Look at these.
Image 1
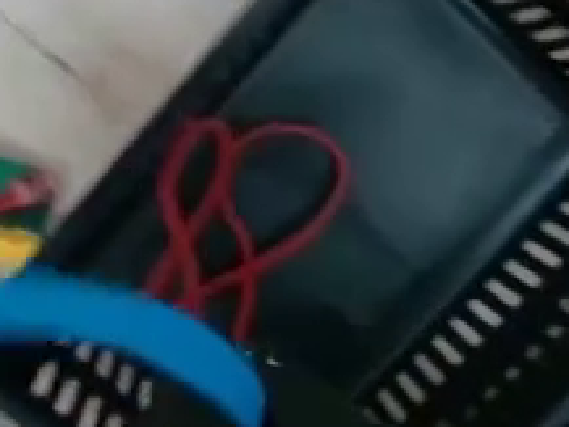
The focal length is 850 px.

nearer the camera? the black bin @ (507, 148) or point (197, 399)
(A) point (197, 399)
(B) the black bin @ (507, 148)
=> A
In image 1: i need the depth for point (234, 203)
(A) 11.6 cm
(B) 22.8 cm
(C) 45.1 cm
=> B
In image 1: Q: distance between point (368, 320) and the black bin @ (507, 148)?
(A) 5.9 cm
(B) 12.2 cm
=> A
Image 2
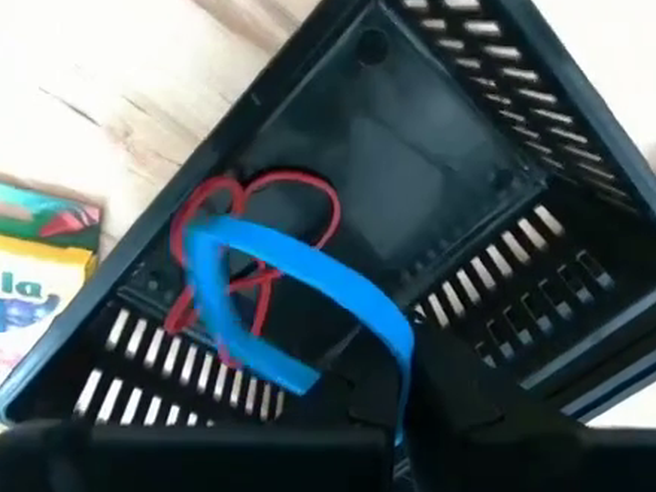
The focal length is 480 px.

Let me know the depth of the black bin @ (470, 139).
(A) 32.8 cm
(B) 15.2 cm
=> B
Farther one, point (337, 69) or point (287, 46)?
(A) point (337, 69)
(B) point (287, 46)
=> A
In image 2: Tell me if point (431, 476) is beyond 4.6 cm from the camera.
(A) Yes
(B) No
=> A
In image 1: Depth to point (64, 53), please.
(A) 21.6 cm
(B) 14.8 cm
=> A
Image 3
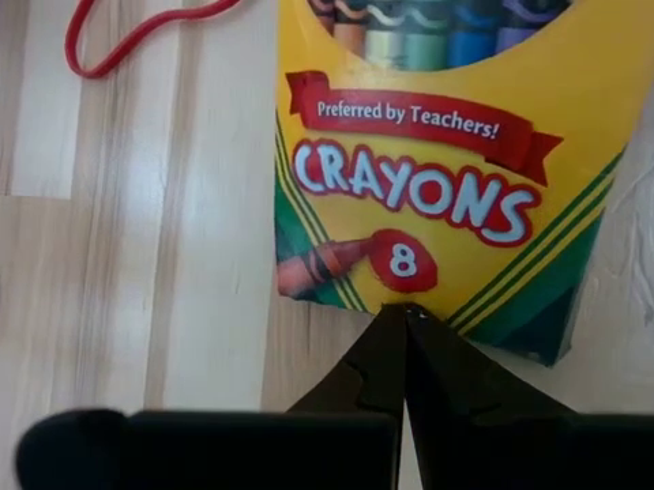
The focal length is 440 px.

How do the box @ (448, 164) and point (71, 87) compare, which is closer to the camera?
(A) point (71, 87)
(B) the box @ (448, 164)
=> B
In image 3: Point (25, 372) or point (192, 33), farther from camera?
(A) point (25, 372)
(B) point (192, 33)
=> A
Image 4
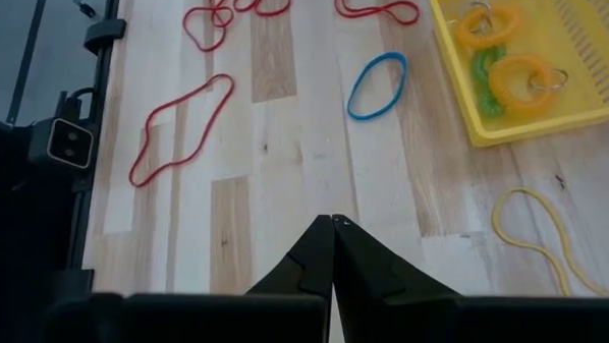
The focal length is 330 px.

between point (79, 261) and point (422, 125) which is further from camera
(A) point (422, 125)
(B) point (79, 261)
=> B
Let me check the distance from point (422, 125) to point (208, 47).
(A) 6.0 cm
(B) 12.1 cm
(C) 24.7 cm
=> C
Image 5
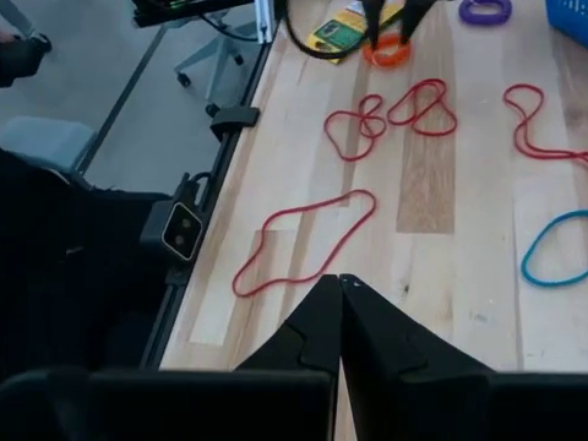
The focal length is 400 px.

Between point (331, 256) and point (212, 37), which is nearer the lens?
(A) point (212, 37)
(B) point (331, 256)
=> B
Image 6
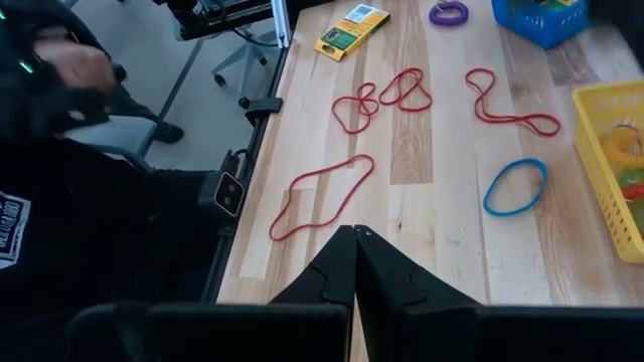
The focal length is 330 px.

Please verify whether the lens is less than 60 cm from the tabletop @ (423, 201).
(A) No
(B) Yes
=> B
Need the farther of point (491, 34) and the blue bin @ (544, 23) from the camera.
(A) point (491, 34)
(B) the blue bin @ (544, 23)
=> A
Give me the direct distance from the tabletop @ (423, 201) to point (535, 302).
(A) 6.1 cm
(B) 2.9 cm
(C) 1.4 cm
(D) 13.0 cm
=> D
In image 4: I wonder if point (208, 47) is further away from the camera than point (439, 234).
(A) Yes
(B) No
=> A
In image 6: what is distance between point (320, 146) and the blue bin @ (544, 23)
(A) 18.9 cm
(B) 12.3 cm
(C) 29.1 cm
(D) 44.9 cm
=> C
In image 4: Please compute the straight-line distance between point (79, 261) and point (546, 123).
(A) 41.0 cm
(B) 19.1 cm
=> A
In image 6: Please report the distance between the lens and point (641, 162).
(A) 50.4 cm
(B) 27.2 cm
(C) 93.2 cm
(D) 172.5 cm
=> B
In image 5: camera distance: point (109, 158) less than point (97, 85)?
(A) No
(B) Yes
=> B
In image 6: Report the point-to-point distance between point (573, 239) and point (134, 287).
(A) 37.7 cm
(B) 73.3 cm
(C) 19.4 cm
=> B
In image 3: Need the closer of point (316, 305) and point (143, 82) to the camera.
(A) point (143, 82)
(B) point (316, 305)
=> B
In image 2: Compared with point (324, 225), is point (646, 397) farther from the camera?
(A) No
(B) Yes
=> B
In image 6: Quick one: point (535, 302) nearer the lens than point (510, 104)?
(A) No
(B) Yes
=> B
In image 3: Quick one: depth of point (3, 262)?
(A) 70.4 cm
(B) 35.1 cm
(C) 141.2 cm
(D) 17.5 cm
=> D
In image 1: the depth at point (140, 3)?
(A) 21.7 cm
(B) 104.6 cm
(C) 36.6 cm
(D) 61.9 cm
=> A
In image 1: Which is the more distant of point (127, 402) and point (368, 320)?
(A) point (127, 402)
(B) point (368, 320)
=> B
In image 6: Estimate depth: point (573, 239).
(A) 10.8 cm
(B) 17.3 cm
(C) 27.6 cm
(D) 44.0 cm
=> C
